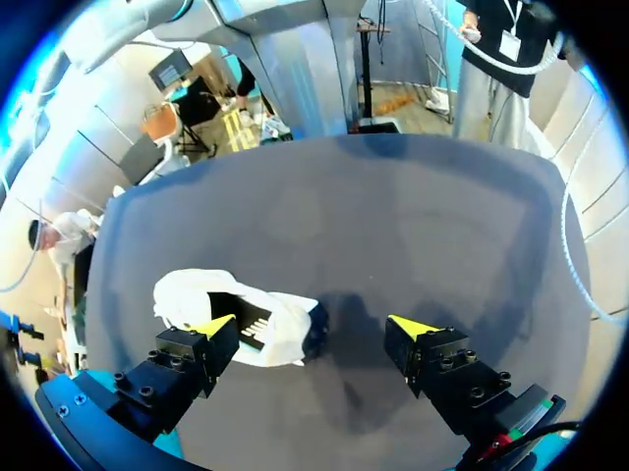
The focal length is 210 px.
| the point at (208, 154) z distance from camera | 165.5 centimeters |
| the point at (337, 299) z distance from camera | 27.4 centimeters |
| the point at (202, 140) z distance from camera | 179.9 centimeters |
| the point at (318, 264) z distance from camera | 29.7 centimeters |
